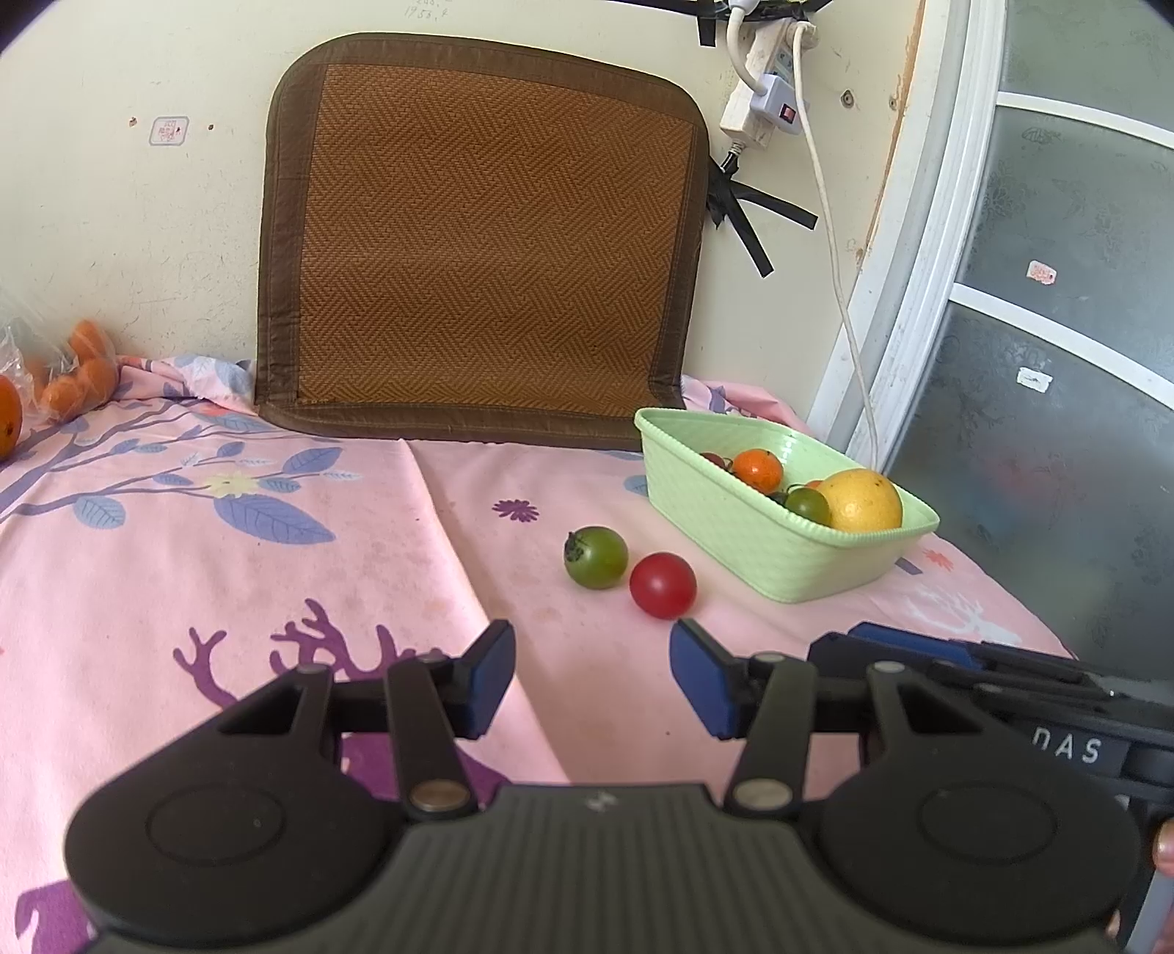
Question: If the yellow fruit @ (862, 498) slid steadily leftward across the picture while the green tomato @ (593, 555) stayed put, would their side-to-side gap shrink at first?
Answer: yes

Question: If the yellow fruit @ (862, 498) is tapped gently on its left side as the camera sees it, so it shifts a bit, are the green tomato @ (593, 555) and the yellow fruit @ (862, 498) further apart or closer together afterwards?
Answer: further apart

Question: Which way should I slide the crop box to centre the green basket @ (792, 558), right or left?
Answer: right

